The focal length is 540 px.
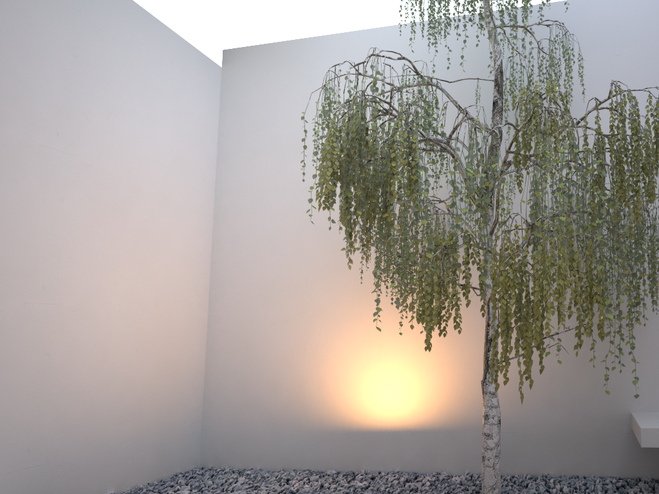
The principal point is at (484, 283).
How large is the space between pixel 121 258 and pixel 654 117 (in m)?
3.33

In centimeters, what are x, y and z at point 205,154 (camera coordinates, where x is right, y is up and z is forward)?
(-221, 103, 429)

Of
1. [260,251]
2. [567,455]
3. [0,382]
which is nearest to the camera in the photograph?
[0,382]

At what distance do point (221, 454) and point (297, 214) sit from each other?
1.91m

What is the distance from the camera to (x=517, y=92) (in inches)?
156

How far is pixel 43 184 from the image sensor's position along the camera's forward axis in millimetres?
2999

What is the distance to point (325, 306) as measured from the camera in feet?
13.4

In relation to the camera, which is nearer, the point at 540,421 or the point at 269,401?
the point at 540,421

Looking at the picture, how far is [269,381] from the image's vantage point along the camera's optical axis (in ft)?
13.4

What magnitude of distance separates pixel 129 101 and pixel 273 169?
1032 millimetres

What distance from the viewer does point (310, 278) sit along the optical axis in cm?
413

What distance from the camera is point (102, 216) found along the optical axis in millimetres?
3358

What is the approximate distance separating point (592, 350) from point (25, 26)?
3.81 m

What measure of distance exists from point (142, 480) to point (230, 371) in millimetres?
908

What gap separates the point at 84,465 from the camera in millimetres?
3197

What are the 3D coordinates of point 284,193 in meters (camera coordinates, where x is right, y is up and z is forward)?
(-1.57, 0.71, 4.26)

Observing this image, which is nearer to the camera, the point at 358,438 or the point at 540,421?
the point at 540,421

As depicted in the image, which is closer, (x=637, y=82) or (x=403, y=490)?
(x=403, y=490)

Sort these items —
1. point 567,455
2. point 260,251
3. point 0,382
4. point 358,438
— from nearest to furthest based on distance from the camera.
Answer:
point 0,382 < point 567,455 < point 358,438 < point 260,251

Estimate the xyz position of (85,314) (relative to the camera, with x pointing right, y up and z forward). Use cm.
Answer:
(-236, -18, 323)

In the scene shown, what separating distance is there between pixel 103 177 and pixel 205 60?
1.47m

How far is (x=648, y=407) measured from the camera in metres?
3.55

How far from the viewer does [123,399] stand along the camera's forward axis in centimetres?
348
